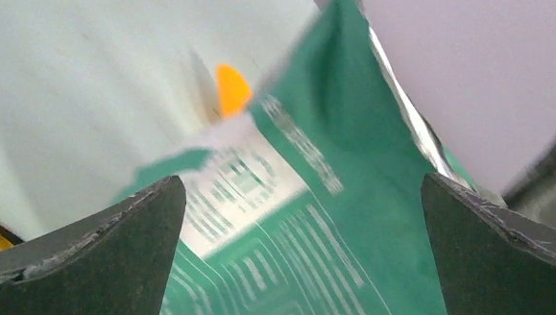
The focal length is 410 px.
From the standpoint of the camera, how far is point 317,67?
0.170 metres

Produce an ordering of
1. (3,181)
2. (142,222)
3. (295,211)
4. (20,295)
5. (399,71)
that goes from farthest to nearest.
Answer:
(399,71) > (3,181) > (295,211) > (142,222) > (20,295)

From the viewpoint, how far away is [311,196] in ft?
0.652

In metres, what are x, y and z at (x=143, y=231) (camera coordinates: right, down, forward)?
(-0.037, 0.020, 0.118)

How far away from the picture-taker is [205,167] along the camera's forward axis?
0.705 ft

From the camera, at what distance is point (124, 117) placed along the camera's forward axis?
49.2 centimetres

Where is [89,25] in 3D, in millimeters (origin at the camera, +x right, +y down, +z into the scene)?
(-235, -166, 523)

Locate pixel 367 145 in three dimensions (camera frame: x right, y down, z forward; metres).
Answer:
(0.039, -0.005, 0.177)

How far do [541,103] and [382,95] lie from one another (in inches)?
25.32

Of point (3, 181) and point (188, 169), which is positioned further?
point (3, 181)

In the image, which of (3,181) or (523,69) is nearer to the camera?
(3,181)

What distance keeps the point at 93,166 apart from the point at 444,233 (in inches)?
15.94

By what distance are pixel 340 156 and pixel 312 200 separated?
2.7cm

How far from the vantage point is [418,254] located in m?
0.184

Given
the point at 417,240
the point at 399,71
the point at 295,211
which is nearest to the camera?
the point at 417,240

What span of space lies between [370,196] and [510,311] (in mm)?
104

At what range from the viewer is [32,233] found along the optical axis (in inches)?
15.40

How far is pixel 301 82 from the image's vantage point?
0.179 m

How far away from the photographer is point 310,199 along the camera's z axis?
0.654ft

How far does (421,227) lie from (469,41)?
2.122ft

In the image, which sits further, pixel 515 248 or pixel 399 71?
pixel 399 71

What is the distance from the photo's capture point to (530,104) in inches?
26.40
